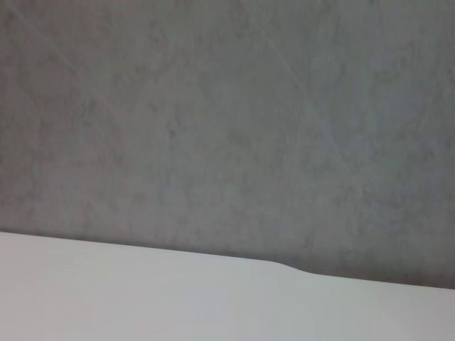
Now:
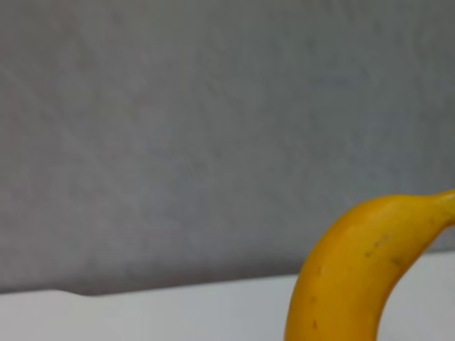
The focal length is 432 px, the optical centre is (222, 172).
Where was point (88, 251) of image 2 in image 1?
[308, 232]
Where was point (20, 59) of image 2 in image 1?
[290, 40]
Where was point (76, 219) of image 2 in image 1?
[304, 197]
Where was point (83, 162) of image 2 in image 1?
[322, 141]
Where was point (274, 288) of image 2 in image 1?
out of view
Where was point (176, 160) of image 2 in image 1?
[410, 152]
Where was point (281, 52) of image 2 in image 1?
out of view
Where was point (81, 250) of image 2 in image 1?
[301, 230]
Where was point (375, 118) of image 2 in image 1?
out of view
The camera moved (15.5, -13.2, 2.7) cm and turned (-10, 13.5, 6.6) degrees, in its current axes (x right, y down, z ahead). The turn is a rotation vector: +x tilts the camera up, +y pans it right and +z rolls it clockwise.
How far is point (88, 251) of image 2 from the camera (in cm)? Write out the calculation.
Match in image 1: (308, 232)
Lens distortion: small
Corrected for the turn = (308, 232) rotated by (10, -13.5, -6.6) degrees = (207, 151)
Disparity in x = 207 - 88 = 119 px
Pixels from centre = 207 - 222 = -15 px
Depth = (focal length × move right - pixels from centre × move ahead) / disparity = (432 × 15.5 - (-15) × 2.7) / 119 = (6696 - (-40.5)) / 119 = 6736.5 / 119 = 56.6 cm
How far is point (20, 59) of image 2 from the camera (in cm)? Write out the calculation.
Match in image 1: (290, 40)
Lens distortion: small
Corrected for the turn = (290, 40) rotated by (10, -13.5, -6.6) degrees = (167, -49)
Disparity in x = 167 - 20 = 147 px
Pixels from centre = 167 - 222 = -55 px
Depth = (focal length × move right - pixels from centre × move ahead) / disparity = (432 × 15.5 - (-55) × 2.7) / 147 = (6696 - (-148.5)) / 147 = 6844.5 / 147 = 46.6 cm
